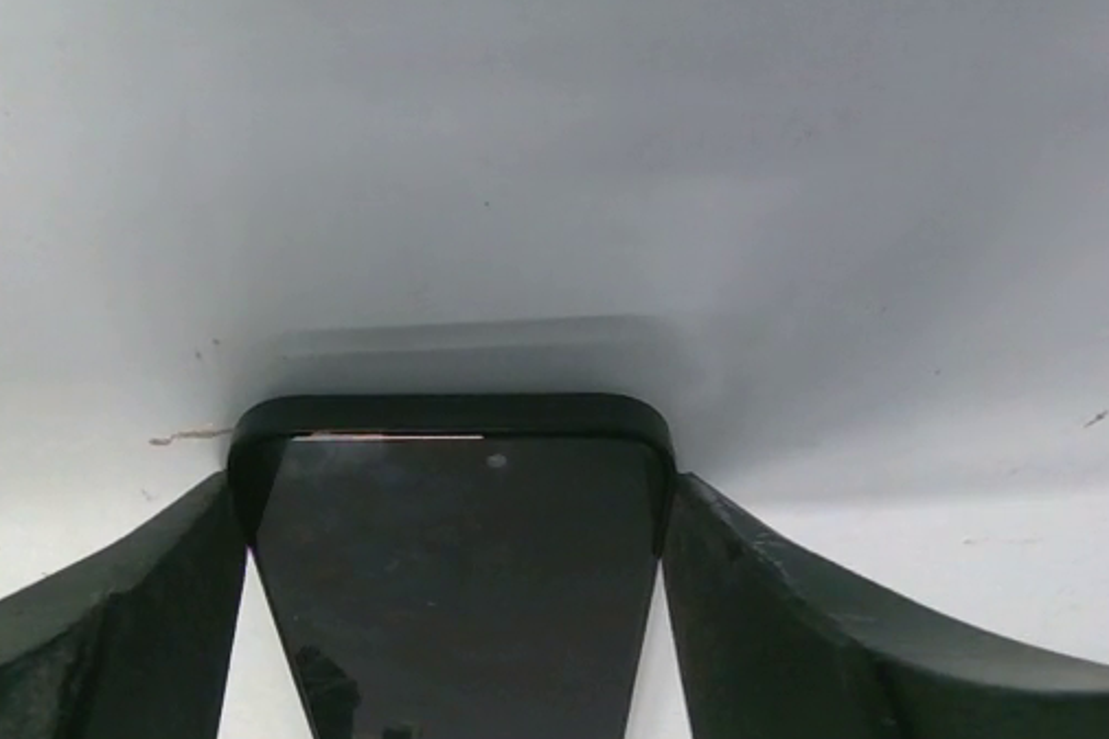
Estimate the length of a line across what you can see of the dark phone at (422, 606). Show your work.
True span ≈ 6.9 cm
Edges: (272, 606), (647, 606)
Apparent span = 647 − 272 = 375 px
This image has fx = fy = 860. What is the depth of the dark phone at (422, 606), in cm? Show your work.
Depth = focal length × true span ÷ apparent span = 860 × 6.9 ÷ 375 = 15.8 cm
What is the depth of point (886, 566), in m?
0.17
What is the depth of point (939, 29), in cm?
10.0
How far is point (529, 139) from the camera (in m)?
0.11
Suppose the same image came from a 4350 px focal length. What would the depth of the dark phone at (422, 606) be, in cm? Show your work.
Depth = focal length × true span ÷ apparent span = 4350 × 6.9 ÷ 375 = 80.0 cm
